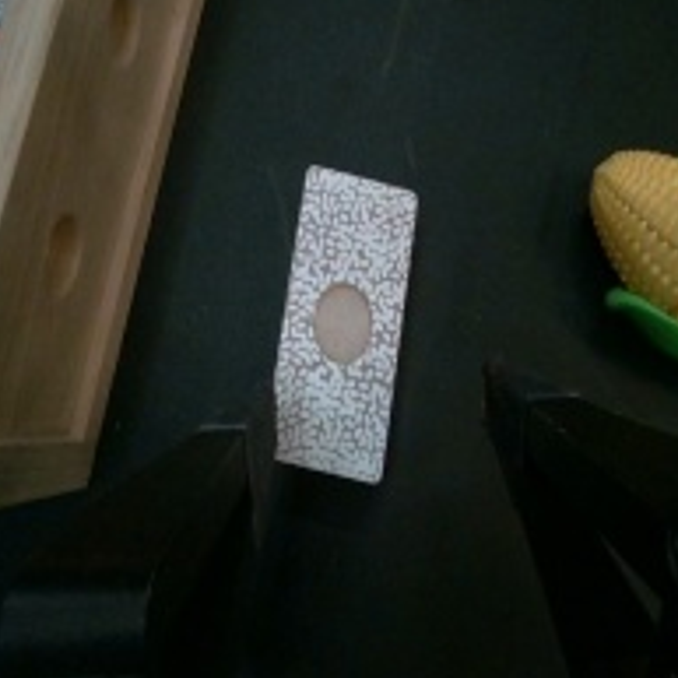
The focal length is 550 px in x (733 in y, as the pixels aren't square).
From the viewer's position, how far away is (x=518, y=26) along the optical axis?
19.3 cm

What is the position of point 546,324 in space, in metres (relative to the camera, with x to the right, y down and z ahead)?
(0.071, -0.004, 0.185)

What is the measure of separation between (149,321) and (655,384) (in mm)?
172

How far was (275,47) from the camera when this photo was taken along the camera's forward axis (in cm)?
19.3

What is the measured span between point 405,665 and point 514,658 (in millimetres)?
35

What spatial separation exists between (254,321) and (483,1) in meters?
0.119

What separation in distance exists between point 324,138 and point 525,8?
0.083 meters

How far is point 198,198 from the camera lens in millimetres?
190

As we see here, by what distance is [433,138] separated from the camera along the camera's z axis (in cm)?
18.9

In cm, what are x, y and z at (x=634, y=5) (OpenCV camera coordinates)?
(11.0, -9.3, 19.4)

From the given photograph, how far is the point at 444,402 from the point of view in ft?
0.601

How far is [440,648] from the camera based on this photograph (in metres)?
0.178

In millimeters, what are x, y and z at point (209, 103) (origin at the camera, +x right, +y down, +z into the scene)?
(-45, -62, 192)

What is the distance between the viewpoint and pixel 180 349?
0.186 metres

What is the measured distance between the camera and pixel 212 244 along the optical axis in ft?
0.618

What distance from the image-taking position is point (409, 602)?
7.07 inches

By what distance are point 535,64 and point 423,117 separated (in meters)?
0.045

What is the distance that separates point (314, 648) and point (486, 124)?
145mm
